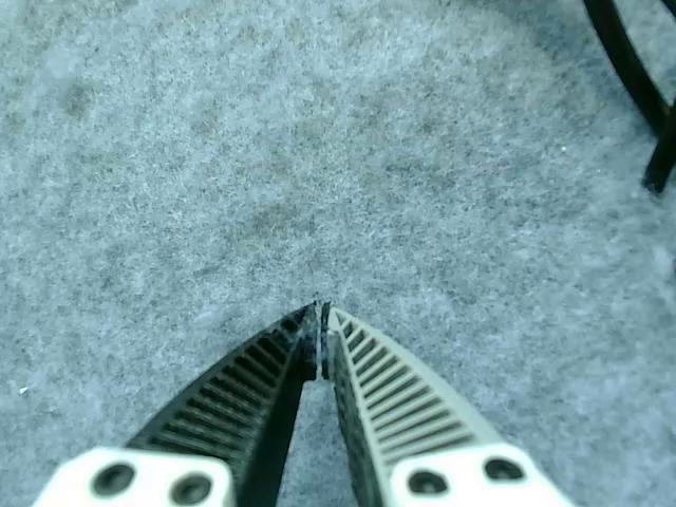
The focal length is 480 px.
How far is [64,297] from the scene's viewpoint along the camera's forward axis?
0.176 m

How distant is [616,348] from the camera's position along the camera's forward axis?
0.421 ft

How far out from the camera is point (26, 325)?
7.06 inches

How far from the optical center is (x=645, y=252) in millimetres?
129

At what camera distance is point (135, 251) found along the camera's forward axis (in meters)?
0.170

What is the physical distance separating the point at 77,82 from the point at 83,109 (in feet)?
0.036

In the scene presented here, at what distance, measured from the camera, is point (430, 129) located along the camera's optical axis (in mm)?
146

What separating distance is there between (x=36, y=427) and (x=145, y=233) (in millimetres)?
83

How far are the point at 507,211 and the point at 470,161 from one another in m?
0.019

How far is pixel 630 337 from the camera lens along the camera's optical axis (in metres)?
0.128

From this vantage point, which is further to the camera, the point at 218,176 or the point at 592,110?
the point at 218,176

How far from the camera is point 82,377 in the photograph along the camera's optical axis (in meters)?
0.172

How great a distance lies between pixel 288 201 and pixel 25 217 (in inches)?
4.18

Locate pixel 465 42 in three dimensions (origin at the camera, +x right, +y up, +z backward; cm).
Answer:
(3.8, 6.5, -14.5)

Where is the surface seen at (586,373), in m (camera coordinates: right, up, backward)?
(0.067, -0.031, -0.129)

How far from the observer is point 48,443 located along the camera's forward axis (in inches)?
6.83

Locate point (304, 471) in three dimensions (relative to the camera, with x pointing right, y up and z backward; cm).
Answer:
(-1.1, -6.6, -14.7)

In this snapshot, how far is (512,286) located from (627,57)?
0.070 meters

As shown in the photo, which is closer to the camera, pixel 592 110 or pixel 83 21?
pixel 592 110

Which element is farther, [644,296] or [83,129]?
[83,129]

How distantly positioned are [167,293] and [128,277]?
17mm
